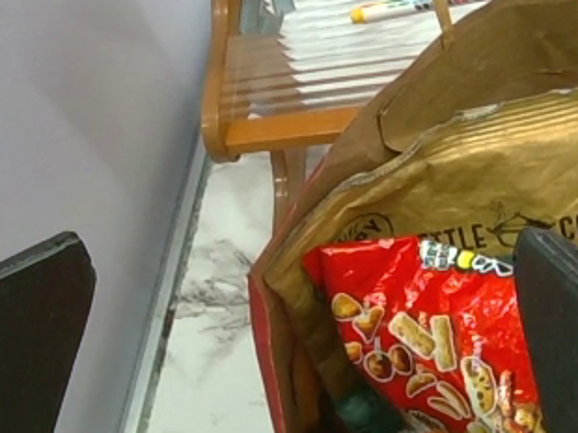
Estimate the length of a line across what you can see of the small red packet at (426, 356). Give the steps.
Physical size ≈ 7.1 cm
Endpoints: (402, 237), (441, 427)
Apparent size = sqrt((441 - 402)^2 + (427 - 237)^2) = 194 px
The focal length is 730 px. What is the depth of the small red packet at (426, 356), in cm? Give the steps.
Distance from the camera = focal length * physical size / apparent size = 730 * 7.1 / 194 = 26.7 cm
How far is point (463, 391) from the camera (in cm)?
25.6
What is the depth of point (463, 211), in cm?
30.2
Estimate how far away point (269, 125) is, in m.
0.40
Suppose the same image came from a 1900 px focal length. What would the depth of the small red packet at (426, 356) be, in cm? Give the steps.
Distance from the camera = focal length * physical size / apparent size = 1900 * 7.1 / 194 = 69.5 cm
